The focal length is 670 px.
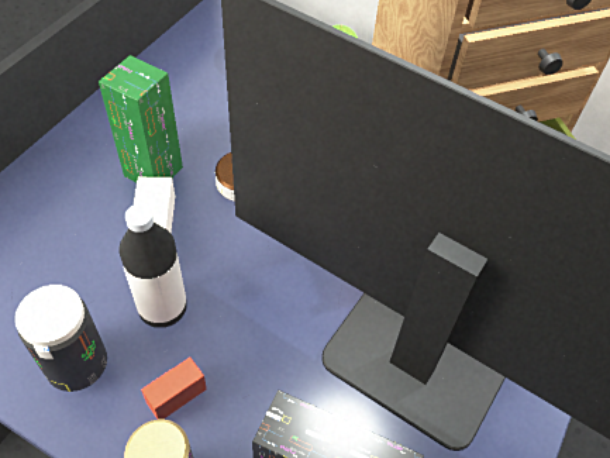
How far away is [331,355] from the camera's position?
893mm

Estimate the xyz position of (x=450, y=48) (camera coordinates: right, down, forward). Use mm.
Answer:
(164, -203, 748)

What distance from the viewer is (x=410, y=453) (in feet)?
2.418

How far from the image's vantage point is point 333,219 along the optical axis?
78.4 cm

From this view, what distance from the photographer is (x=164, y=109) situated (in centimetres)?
95.3

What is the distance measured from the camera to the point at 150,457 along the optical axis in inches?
27.49

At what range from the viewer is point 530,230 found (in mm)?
607

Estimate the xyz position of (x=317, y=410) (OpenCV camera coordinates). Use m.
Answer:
(0.014, 0.204, 0.760)

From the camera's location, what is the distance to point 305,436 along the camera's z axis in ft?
2.438

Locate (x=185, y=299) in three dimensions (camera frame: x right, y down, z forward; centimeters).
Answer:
(-16.3, 9.6, 91.9)

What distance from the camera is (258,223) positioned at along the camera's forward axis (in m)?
0.897

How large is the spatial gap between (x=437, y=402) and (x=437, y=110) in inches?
17.22

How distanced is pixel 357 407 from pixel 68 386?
0.363 meters

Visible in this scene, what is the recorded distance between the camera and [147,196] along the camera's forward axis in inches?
38.80
